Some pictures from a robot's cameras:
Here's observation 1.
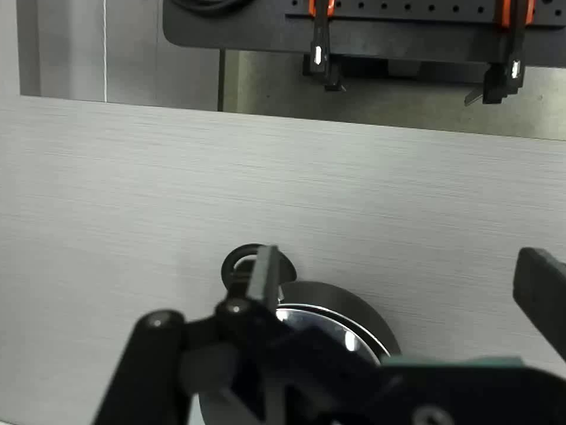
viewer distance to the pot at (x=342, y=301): 50.6 centimeters
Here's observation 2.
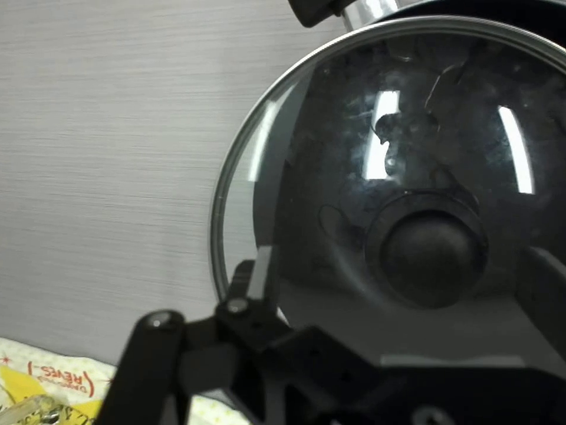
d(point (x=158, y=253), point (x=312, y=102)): 28.8 centimeters
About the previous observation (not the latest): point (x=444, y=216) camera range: 51.7 centimeters
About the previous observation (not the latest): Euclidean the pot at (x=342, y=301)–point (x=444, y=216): 16.2 centimeters
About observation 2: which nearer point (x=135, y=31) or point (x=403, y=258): point (x=403, y=258)
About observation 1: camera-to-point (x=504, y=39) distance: 45.9 centimeters
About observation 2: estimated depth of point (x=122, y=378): 9.2 centimeters
